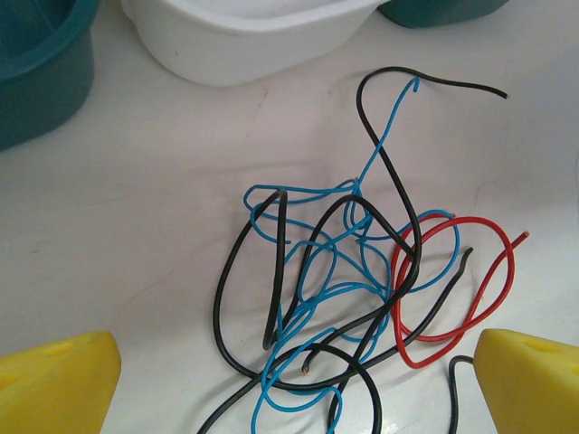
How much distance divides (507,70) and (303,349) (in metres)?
0.285

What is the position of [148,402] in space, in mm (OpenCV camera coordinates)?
(-62, 81, 154)

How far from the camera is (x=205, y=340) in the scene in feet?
0.550

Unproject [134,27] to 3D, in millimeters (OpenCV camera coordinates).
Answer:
(-85, -103, 192)

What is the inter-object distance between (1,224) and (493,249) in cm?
28.1

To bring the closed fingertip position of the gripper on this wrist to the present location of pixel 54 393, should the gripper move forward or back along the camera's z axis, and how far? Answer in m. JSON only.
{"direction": "back", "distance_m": 0.022}

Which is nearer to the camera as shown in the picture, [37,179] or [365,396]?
[37,179]

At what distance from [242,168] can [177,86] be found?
0.188ft

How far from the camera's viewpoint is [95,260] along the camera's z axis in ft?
0.524

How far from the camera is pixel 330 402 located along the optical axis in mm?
180

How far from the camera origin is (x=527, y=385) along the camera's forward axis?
0.074 m

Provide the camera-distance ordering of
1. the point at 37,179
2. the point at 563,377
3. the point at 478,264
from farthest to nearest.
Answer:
1. the point at 478,264
2. the point at 37,179
3. the point at 563,377

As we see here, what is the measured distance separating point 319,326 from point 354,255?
0.045 metres

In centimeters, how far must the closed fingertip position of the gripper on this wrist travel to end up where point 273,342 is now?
8.5

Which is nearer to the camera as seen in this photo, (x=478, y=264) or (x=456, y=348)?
(x=456, y=348)

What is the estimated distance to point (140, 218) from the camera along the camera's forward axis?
171 mm

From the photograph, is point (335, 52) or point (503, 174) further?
point (503, 174)

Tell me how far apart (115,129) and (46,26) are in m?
0.059

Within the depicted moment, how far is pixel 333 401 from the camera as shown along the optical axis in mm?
178

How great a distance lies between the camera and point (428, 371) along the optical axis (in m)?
0.204

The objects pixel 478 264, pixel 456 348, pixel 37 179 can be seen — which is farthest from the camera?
pixel 478 264

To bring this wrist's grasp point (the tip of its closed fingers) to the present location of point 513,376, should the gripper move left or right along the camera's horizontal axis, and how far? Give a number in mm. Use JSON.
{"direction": "right", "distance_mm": 48}

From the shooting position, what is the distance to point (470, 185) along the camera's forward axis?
0.250m

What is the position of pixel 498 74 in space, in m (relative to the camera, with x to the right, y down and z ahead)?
(0.172, -0.117, 0.291)

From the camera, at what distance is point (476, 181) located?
0.253 m

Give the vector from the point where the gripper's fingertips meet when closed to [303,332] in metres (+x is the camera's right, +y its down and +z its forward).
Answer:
(0.005, 0.025, 0.091)

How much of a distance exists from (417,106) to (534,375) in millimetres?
214
